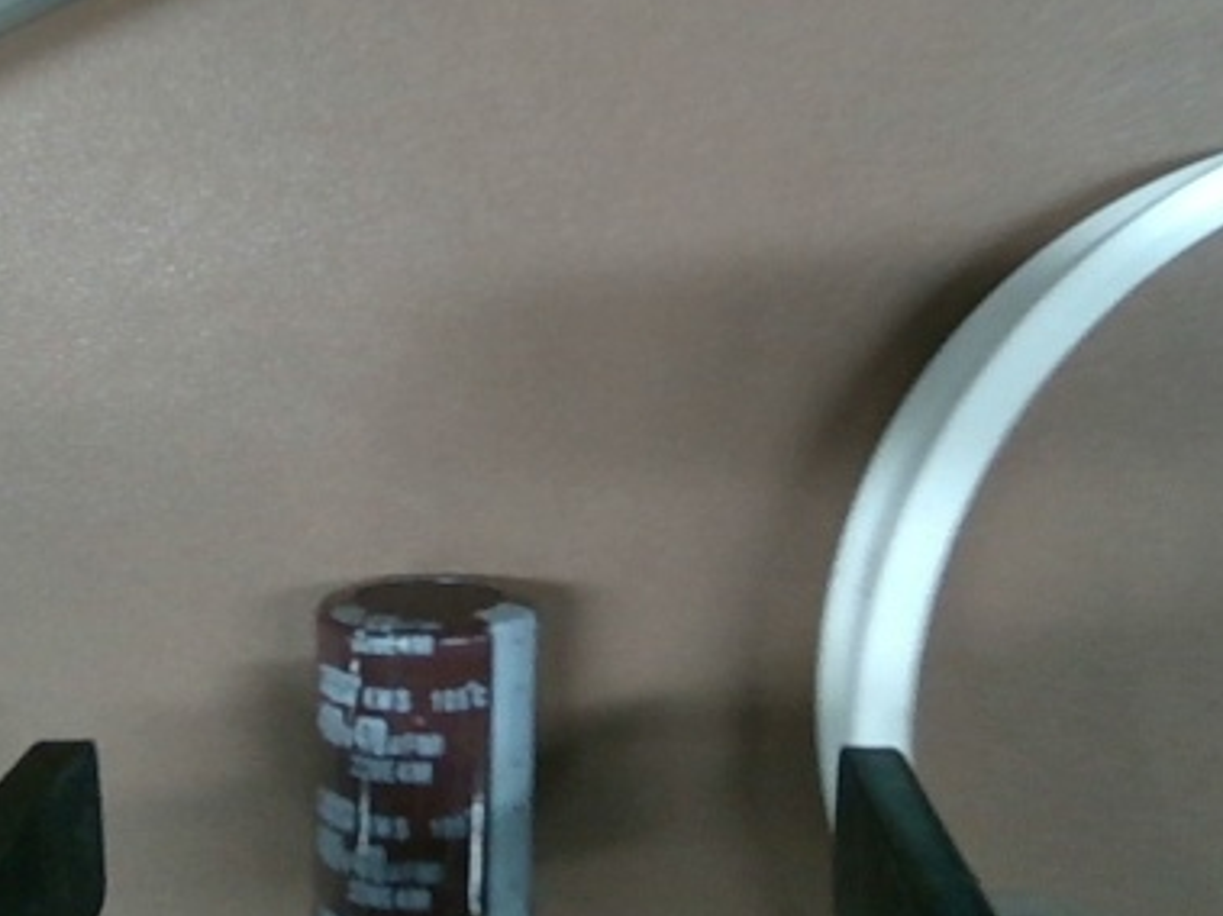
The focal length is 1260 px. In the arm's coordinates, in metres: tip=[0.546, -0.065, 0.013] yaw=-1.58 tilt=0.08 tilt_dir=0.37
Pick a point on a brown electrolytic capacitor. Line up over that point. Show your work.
Brown electrolytic capacitor: at (424, 775)
Going straight down, the gripper lands at: (467, 815)
Gap right in the image ≈ -0.004 m
Gap up in the image ≈ 0.008 m
Image right, in the arm's axes = (cos(yaw), sin(yaw)) = (cos(-1.58), sin(-1.58)) = (-0.009, -1.000)
Image up, in the arm's axes = (-sin(yaw), cos(yaw)) = (1.000, -0.009)
Move = gap right × image right + gap up × image up = -0.004 × (-0.009, -1.000) + 0.008 × (1.000, -0.009) = (0.008, 0.004) m
Target = tip + move = (0.546, -0.065) + (0.008, 0.004) = (0.554, -0.061) m
Length of the move = √(0.008² + 0.004²) = 0.009 m
Lined up before the move (within 0.02 m)? 0.009 < 0.02, so yes
